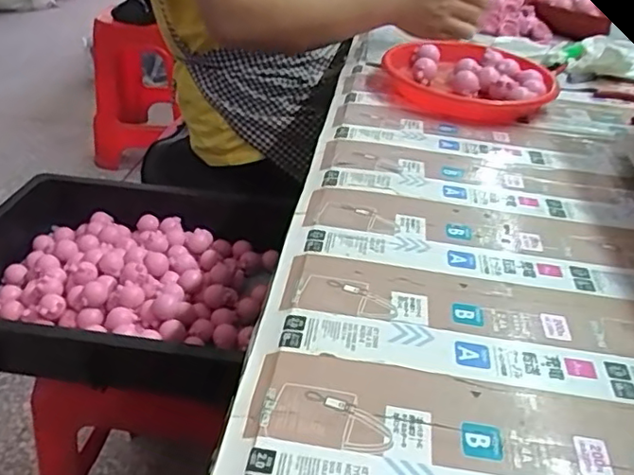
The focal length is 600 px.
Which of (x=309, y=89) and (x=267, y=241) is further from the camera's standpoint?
(x=309, y=89)

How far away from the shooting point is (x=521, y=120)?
2.216 feet

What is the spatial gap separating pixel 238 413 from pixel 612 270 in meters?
0.30

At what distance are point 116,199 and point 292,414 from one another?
2.188 feet

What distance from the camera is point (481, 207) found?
50.4 cm

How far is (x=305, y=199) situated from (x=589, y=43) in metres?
0.64

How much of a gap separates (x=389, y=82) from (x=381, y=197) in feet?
0.94

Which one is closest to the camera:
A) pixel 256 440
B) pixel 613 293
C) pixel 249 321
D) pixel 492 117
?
pixel 256 440

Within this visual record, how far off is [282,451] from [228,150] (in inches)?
32.09

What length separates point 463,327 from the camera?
37.1cm

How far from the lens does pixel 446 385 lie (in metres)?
0.33

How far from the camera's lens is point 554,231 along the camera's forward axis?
1.576 feet

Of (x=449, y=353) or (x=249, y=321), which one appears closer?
(x=449, y=353)

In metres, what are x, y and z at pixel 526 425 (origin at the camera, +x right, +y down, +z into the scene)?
(0.110, 0.098, 0.312)

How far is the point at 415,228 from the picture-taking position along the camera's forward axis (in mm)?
463

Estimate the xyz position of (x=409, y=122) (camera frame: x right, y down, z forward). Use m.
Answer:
(0.099, -0.123, 0.638)

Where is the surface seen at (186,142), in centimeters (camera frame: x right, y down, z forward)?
(-25.9, -19.0, 118.7)

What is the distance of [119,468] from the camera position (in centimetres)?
113.7

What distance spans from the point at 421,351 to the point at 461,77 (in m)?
0.46

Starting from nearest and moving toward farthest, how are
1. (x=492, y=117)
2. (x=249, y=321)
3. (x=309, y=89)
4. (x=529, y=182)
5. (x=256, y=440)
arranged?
1. (x=256, y=440)
2. (x=529, y=182)
3. (x=492, y=117)
4. (x=249, y=321)
5. (x=309, y=89)

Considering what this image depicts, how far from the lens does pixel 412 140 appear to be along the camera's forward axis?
0.60m

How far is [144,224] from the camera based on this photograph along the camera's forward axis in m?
0.86

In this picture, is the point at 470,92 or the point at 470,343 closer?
the point at 470,343
